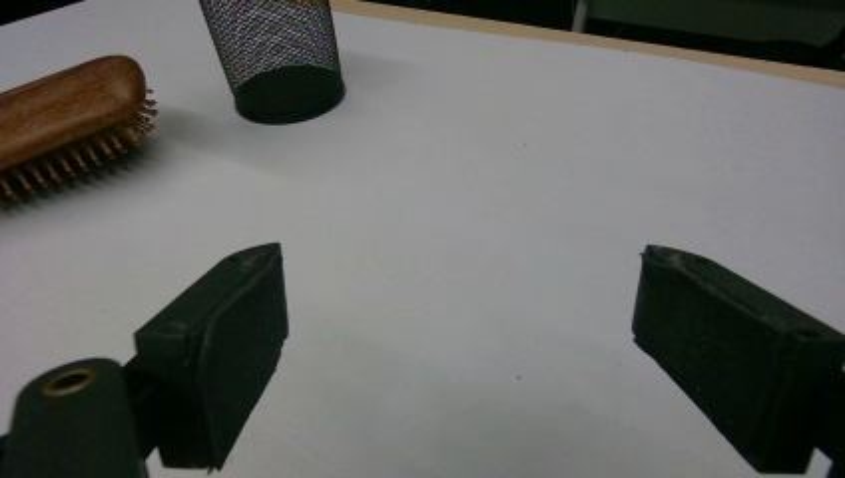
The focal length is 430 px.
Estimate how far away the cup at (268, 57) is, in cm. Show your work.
Real size ≈ 7.7 cm
Edge pixels: (222, 65), (336, 47)
Size in the image = sqrt((336 - 222)^2 + (65 - 47)^2) = 115 px
Depth = focal length * real size / size in the image = 430 * 7.7 / 115 = 28.8 cm
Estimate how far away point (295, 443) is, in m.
0.150
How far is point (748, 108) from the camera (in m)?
0.295
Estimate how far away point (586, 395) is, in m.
0.159
